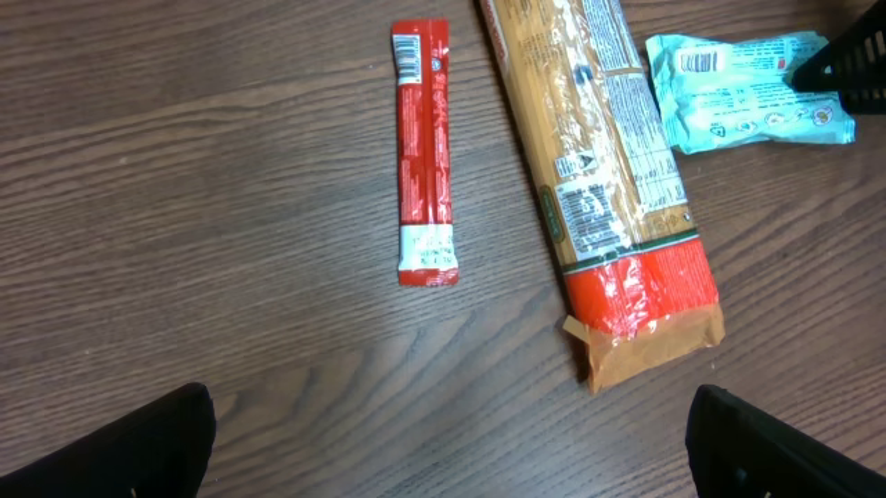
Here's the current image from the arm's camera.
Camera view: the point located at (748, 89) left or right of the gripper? Right.
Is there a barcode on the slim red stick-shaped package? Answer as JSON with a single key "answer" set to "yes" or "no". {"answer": "yes"}
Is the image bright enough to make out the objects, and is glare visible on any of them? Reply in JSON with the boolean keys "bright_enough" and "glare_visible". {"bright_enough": true, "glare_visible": true}
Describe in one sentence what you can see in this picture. Three wrapped packages, a slim red stick, a long brown and red pack and a light turquoise packet, lie on a dark wood-grain surface, with black gripper parts showing at the edges.
